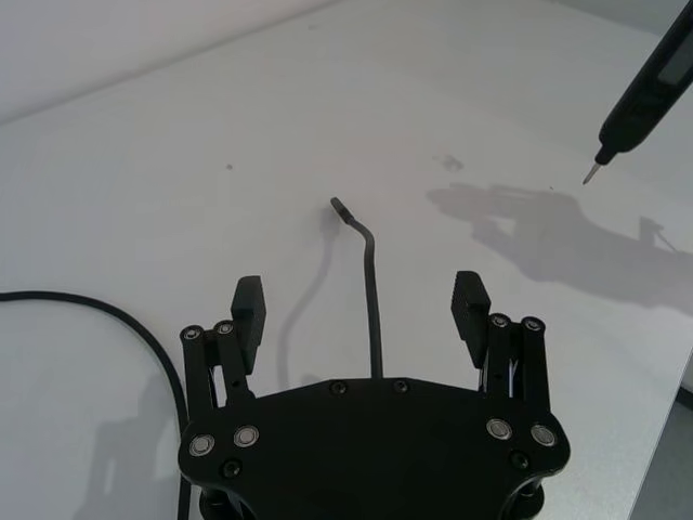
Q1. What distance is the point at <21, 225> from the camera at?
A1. 28.6 centimeters

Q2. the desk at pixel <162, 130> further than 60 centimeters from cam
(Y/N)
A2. N

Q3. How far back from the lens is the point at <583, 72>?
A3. 49.2 centimeters

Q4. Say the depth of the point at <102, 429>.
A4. 20.4 centimeters

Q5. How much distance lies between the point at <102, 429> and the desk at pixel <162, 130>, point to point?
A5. 25.7 centimeters

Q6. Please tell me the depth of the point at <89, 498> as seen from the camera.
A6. 18.4 centimeters

